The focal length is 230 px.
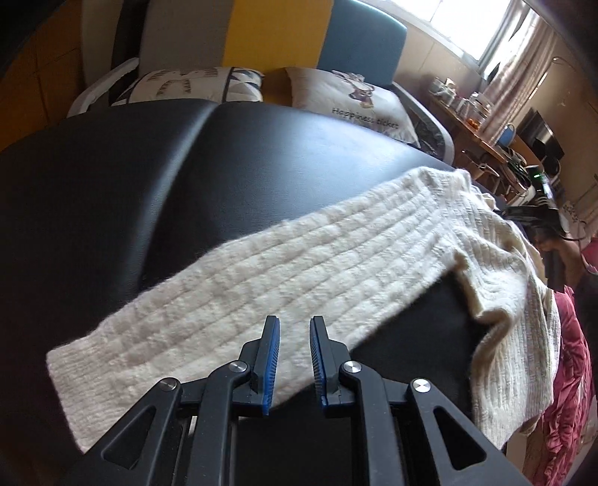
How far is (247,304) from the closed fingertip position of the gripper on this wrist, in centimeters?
4.2

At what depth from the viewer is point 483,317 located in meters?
0.196

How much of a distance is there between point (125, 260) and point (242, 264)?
0.115 meters

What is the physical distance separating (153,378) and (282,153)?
0.287 meters

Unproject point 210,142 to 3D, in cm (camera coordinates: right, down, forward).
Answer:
(-11.7, -16.0, 27.1)

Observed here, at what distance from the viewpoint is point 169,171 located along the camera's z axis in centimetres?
23.0

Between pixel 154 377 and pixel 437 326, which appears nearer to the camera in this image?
pixel 154 377

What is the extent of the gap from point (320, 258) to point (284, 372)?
0.094 m

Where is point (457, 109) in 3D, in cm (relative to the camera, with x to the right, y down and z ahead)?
(96.1, -88.5, 88.5)

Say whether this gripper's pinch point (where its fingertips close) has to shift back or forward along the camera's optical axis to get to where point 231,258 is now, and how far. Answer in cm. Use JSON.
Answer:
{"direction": "forward", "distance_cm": 4.1}

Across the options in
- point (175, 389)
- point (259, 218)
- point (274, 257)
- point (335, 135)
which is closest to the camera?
point (175, 389)

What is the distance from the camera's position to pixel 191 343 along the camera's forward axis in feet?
0.443

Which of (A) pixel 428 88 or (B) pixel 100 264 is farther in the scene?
(A) pixel 428 88

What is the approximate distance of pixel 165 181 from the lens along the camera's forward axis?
22.1 centimetres

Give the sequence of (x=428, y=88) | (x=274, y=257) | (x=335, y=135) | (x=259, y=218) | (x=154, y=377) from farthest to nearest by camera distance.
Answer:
(x=428, y=88) → (x=335, y=135) → (x=259, y=218) → (x=274, y=257) → (x=154, y=377)

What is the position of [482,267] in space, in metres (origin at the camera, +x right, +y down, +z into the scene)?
(0.258, 0.013, 0.238)

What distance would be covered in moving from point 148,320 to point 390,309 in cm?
18.9

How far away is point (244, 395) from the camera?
66 mm

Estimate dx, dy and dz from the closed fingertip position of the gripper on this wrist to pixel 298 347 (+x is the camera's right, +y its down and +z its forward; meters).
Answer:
(0.002, 0.025, 0.016)

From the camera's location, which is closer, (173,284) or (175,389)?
(175,389)

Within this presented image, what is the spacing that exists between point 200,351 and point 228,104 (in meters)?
0.398

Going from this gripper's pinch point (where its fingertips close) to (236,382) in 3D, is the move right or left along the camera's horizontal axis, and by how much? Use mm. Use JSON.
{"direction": "left", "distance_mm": 21}

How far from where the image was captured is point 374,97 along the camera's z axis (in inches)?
27.12

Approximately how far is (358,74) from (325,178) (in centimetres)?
82.5

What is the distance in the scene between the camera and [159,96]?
0.482 metres

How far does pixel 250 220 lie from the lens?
21.8 centimetres

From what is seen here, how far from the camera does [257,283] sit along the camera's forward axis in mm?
166
